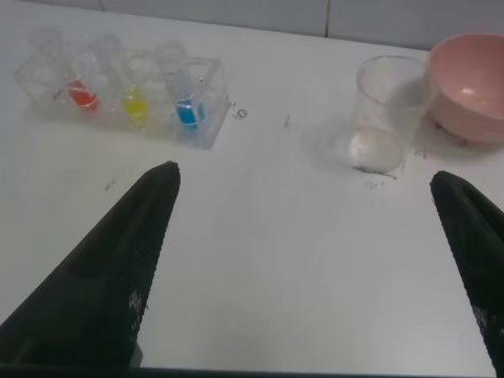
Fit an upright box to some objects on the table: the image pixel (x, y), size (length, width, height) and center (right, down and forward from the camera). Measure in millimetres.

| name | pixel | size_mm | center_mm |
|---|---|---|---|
| clear glass beaker | [387, 111] | [88, 73, 98] | [148, -85, 373] |

